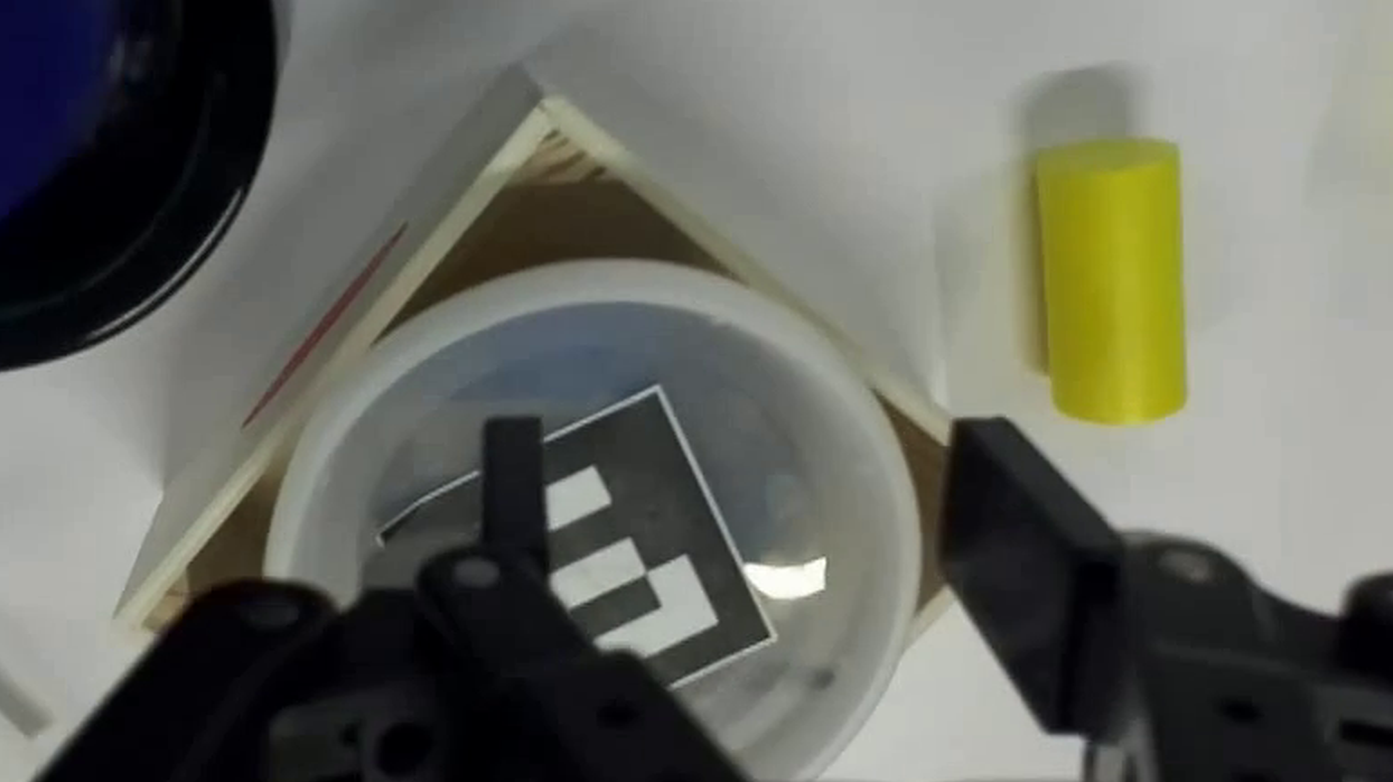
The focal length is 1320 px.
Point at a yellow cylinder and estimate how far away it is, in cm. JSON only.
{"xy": [1106, 177], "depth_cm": 28.9}
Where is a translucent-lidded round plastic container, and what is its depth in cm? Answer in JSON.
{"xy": [568, 336], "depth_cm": 23.8}
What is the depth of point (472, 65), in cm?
29.2
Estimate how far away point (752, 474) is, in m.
0.25
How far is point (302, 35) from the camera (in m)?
0.29
